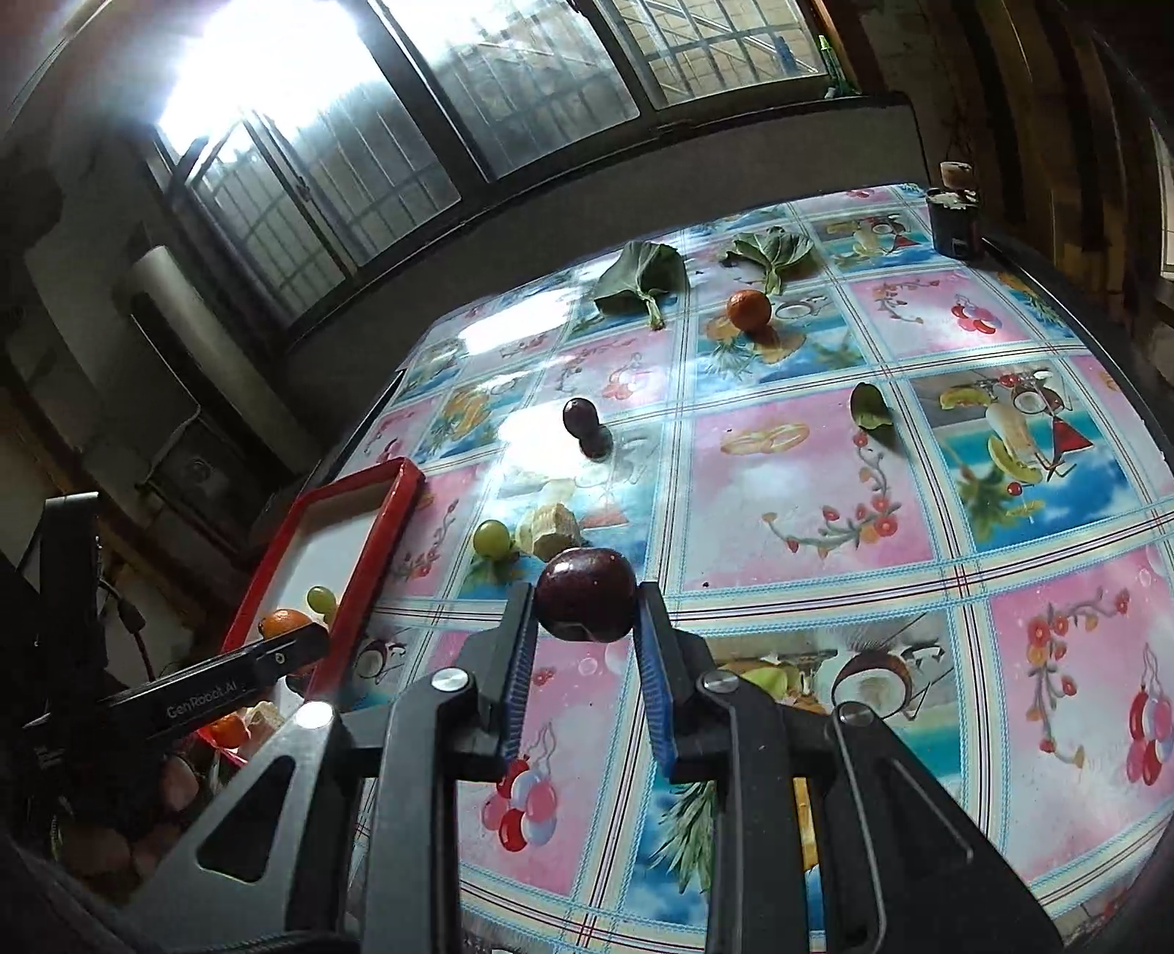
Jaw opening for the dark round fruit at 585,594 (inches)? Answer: 1.0
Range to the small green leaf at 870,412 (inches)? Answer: 8.6
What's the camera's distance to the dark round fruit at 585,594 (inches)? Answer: 4.4
